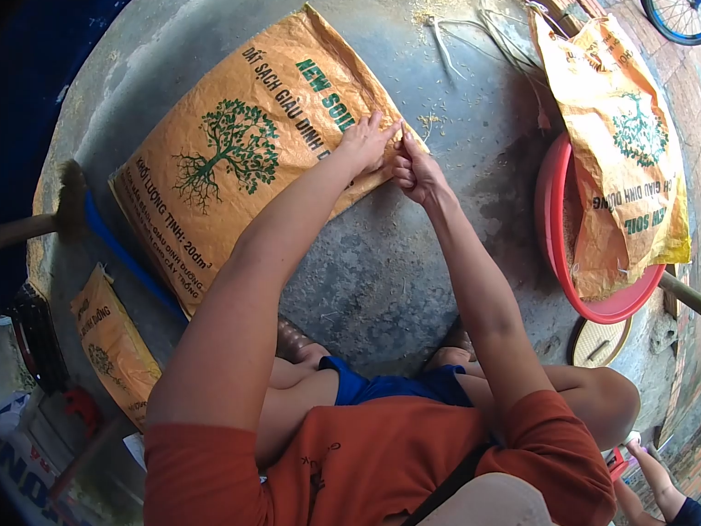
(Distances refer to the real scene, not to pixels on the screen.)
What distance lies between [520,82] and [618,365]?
3.112ft

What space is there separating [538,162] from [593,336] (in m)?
0.514

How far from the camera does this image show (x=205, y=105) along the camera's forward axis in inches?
15.97

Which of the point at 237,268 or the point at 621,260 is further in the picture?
the point at 621,260

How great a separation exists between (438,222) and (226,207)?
0.347m

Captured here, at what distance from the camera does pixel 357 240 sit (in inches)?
20.25

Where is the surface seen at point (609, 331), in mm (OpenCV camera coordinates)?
(748, 207, 543)

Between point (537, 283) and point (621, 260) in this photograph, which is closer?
point (621, 260)

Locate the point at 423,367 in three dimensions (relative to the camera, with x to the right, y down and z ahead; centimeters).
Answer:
(15.8, 23.3, 57.8)

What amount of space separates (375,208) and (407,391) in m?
0.312

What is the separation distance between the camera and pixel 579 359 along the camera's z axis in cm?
56.5

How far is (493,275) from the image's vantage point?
0.333 m

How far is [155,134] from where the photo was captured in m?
0.409

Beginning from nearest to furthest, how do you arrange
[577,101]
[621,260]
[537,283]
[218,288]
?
[218,288]
[577,101]
[621,260]
[537,283]

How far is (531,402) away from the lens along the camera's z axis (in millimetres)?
200

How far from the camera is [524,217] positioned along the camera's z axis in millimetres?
491

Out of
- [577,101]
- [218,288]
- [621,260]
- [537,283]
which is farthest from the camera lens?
[537,283]

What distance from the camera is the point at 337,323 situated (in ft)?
1.828

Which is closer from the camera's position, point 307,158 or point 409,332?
point 307,158

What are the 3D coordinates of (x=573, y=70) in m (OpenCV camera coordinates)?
(0.382, -0.343, 0.286)

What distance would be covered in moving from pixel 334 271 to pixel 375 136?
0.253 m

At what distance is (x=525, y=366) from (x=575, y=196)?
0.375 m

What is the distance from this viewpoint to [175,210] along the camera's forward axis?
43.3 centimetres
